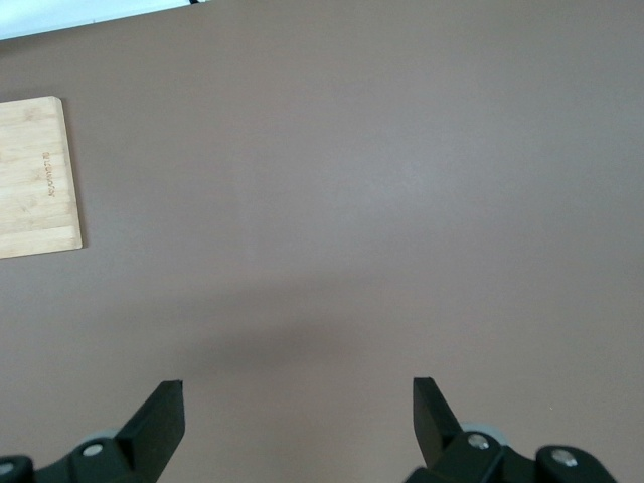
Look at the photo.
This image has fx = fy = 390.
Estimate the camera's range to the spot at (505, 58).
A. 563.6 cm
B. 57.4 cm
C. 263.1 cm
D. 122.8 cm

B

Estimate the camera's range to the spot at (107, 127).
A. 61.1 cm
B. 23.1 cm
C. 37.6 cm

A

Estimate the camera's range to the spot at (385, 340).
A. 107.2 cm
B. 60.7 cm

B

